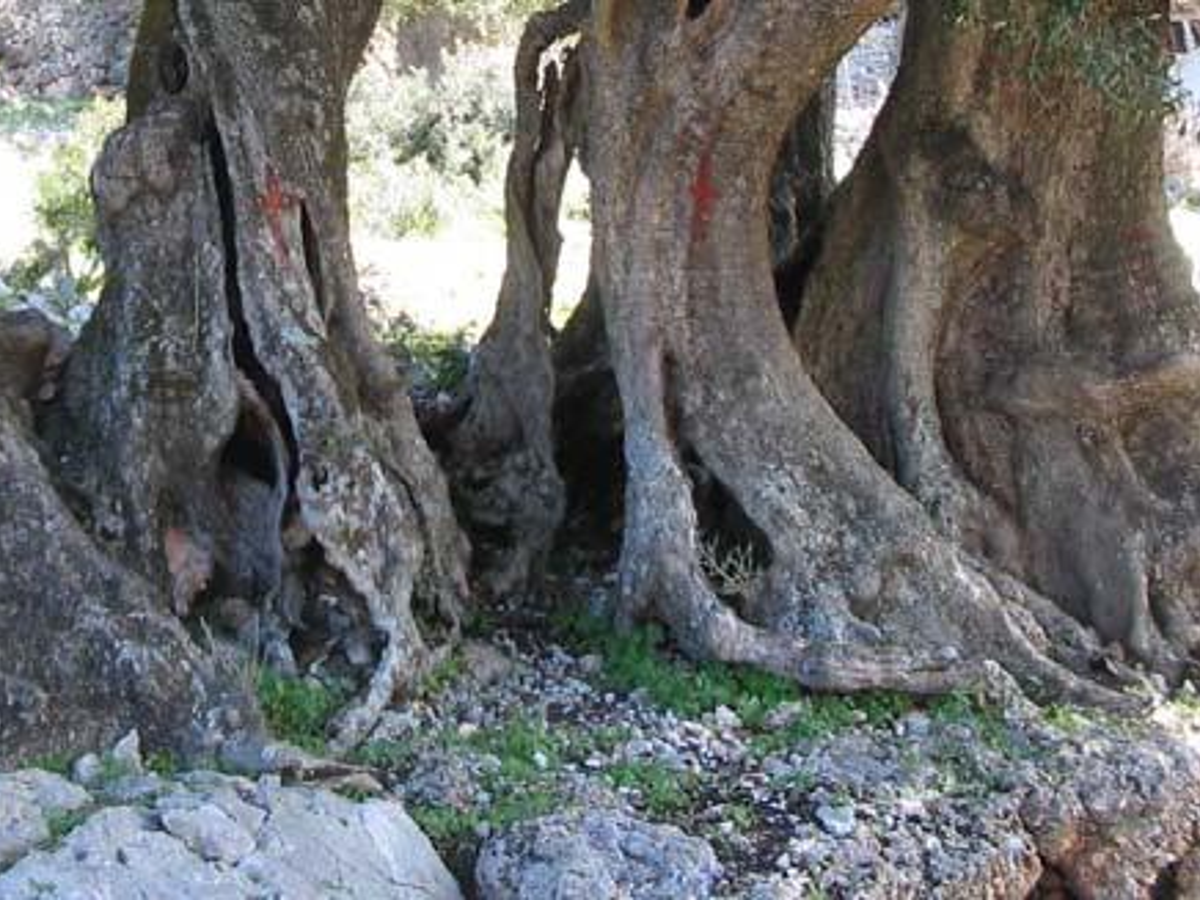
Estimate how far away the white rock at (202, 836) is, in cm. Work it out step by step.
Endpoints: (165, 809), (237, 860)
Real size ≈ 23.9 cm
Size in the image = √((237 − 165)² + (860 − 809)²) = 88 px
Focal length ≈ 1890 px
Distance = focal length × real size ÷ size in the image = 1890 × 23.9 ÷ 88 = 513.3 cm
